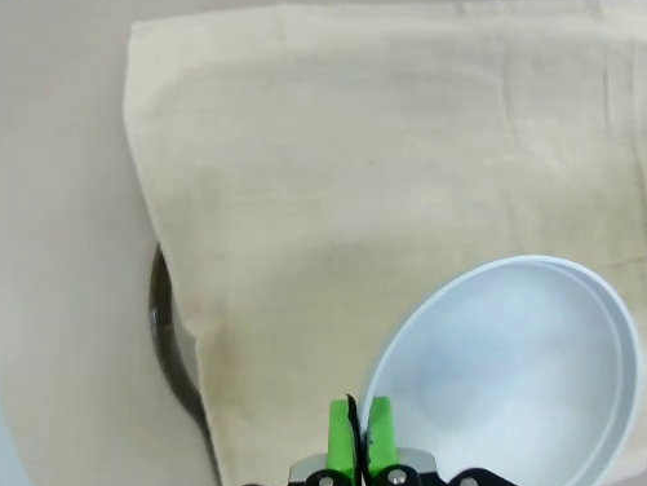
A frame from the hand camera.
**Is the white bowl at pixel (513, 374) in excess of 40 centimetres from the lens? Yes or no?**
No

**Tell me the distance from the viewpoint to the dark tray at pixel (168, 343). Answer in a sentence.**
I'd say 25.4 centimetres.

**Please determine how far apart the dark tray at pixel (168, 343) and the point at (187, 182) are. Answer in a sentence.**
It's about 9.1 centimetres.

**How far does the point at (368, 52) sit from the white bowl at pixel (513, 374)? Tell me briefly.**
Looks like 18.2 centimetres.

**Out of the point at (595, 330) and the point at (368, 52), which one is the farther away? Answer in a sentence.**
That would be the point at (368, 52).

